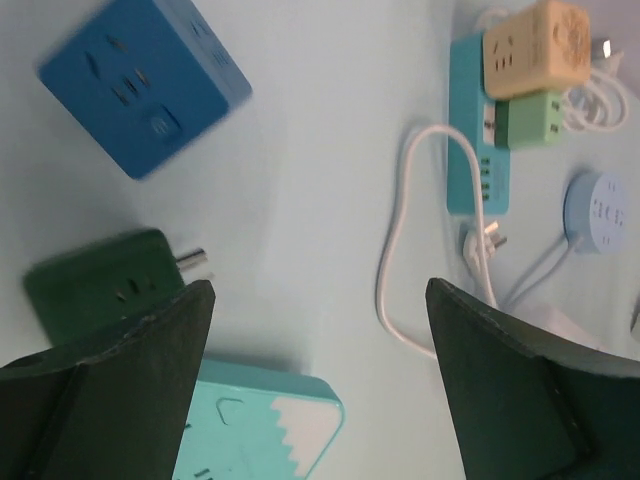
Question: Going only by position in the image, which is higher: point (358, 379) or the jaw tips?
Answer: the jaw tips

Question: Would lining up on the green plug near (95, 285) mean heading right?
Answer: nope

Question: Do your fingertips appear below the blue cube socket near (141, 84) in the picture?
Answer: yep

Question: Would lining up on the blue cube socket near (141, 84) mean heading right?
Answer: nope

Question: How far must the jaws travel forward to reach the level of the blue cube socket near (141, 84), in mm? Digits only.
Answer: 67

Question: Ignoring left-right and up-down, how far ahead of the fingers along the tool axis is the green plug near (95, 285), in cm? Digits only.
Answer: 0.7

